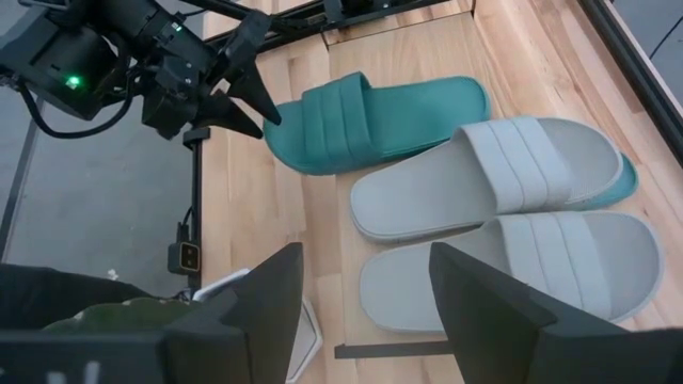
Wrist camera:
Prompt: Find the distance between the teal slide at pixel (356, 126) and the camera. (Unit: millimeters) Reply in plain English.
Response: The camera sees the teal slide at pixel (356, 126) at a depth of 364 mm.

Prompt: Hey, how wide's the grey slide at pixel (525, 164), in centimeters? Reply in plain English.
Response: A grasp on the grey slide at pixel (525, 164) requires a jaw opening of about 9.0 cm.

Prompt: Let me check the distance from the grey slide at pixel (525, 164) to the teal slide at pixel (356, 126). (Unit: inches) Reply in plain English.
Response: The grey slide at pixel (525, 164) and the teal slide at pixel (356, 126) are 6.5 in apart.

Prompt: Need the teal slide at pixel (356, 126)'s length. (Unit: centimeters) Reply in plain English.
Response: End to end, the teal slide at pixel (356, 126) spans about 25.5 cm.

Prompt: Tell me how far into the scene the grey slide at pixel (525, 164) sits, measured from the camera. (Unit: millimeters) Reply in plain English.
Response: From the viewpoint of this photo, the grey slide at pixel (525, 164) is 309 mm away.

